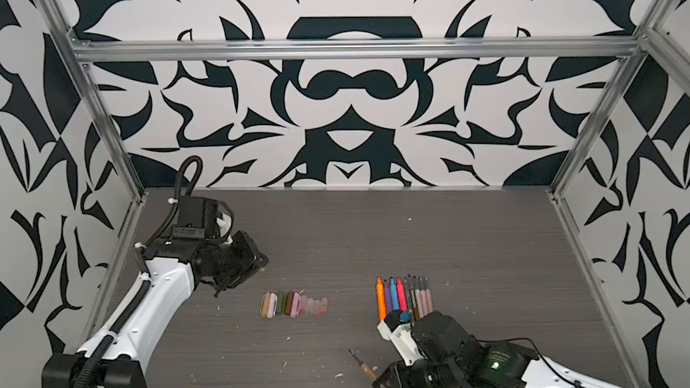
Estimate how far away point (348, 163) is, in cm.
121.8
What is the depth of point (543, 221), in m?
1.209
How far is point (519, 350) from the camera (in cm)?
58.5
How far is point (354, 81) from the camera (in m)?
1.022
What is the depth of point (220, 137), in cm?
113.8
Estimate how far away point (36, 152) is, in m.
0.862
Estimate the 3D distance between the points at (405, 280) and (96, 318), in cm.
72.5
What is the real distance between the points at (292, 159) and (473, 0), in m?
0.565
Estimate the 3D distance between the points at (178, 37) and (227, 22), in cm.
11.3
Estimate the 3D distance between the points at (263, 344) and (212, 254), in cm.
33.8
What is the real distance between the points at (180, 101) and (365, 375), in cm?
75.6
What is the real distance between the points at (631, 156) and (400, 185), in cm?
54.9
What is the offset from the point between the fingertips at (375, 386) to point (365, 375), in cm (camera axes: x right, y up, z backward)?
-1.7, 1.6, -1.1
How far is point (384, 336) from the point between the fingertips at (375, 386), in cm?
10.4
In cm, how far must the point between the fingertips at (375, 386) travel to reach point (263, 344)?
28.0
